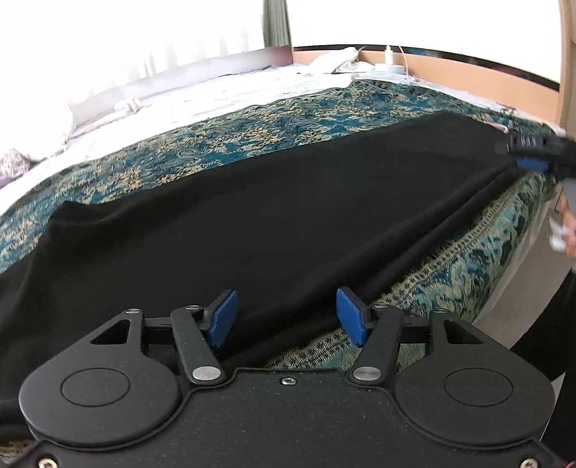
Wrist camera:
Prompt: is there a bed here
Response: yes

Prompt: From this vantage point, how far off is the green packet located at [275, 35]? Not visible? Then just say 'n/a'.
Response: n/a

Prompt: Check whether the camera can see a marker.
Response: no

